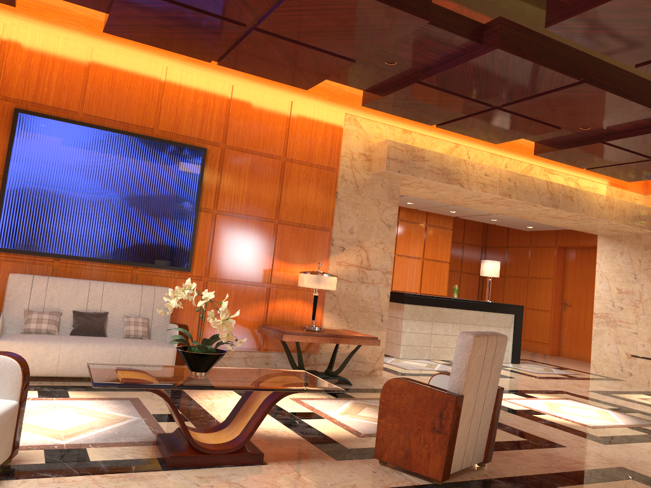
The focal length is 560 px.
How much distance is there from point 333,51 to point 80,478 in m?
3.90

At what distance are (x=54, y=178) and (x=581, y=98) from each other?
5.43 metres

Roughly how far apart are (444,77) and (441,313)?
578 centimetres

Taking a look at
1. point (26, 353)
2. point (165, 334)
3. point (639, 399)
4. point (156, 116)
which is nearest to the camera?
point (26, 353)

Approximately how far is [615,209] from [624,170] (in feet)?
5.43

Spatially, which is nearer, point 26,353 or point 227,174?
point 26,353

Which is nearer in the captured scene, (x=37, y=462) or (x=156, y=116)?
(x=37, y=462)

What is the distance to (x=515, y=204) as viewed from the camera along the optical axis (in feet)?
29.4

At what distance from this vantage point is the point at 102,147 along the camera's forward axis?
19.9 ft

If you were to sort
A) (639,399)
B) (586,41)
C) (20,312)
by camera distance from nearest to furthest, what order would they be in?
(586,41)
(20,312)
(639,399)

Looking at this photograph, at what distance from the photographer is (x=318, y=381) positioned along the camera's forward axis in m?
3.92

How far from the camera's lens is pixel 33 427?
12.4 feet

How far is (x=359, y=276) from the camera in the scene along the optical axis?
7638 mm

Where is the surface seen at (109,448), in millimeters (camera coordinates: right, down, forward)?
(-1357, 1426, 3541)

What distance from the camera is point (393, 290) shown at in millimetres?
12581

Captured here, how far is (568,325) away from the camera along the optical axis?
13.7 metres

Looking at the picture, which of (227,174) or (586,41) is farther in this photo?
(227,174)

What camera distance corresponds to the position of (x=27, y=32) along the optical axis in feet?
19.1

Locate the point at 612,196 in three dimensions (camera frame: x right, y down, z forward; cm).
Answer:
(523, -46, 1027)

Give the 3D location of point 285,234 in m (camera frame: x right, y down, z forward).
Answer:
(-0.51, 0.17, 7.09)

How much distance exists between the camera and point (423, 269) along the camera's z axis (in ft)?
42.5

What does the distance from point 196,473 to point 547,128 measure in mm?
5468

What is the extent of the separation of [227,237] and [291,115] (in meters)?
1.77
